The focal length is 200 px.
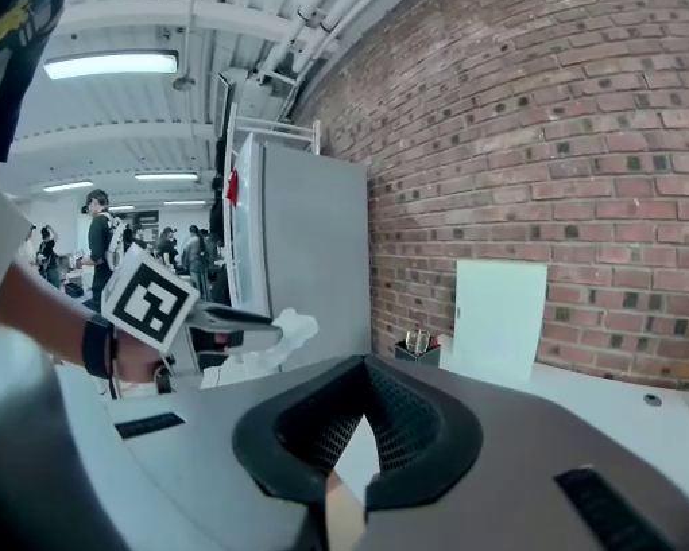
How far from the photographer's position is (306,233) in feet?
2.591

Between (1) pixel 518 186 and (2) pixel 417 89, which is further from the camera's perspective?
(2) pixel 417 89

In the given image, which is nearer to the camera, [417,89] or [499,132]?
[499,132]

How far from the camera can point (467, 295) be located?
532 mm

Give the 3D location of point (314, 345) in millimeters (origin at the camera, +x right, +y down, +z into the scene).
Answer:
(-132, 305, 879)

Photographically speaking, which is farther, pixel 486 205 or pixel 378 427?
pixel 486 205

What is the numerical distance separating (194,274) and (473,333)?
4645mm

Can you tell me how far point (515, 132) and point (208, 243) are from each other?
468.1 centimetres

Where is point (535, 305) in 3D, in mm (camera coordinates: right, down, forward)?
(461, 84, 372)

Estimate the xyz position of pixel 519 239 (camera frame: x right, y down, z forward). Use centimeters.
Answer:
(52.2, -10.2, 47.4)

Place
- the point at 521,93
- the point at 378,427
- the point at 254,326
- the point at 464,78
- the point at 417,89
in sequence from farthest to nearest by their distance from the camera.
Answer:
the point at 417,89 > the point at 464,78 > the point at 521,93 > the point at 254,326 > the point at 378,427

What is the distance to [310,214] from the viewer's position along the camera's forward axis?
788mm

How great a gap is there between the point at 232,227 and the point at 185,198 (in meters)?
4.350

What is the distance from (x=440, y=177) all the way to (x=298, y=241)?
0.596 m

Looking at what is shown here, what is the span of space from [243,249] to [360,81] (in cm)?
115.0

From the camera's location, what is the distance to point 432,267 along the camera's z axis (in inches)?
30.20

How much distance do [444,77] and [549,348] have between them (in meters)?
1.048

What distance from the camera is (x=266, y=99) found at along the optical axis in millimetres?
1483

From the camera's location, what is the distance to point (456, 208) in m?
0.634

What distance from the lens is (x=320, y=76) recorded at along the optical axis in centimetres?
127.4

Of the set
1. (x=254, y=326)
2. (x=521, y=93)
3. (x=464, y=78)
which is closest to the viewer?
(x=254, y=326)

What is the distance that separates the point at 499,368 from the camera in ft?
1.528

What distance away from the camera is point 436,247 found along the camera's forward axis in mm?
736
